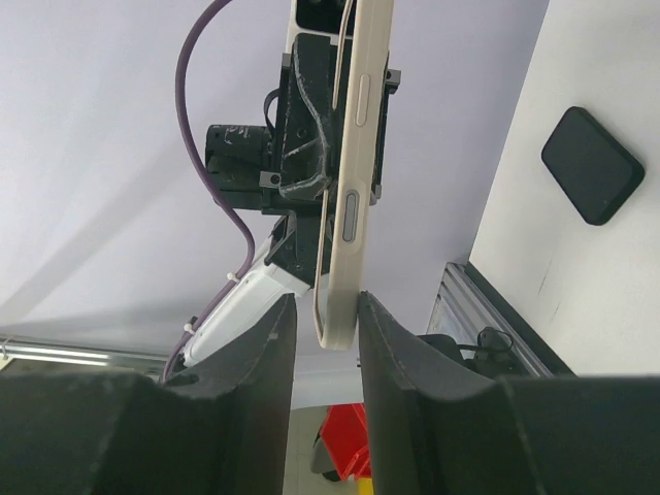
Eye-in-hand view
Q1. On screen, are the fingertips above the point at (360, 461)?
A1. yes

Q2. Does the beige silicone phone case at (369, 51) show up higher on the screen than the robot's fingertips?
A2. yes

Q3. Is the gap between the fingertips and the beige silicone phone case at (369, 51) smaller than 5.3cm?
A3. no

